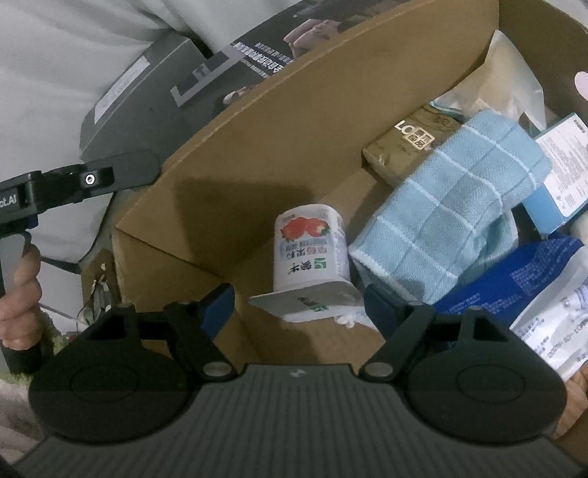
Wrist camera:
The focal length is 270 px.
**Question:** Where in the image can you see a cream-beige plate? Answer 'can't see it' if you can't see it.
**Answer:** can't see it

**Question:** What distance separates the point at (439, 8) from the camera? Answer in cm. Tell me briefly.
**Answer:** Estimated at 14 centimetres.

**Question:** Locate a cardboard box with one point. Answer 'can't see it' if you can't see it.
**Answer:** (294, 121)

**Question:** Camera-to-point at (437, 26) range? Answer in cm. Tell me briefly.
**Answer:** Around 15 centimetres.

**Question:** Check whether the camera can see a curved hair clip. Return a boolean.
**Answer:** false

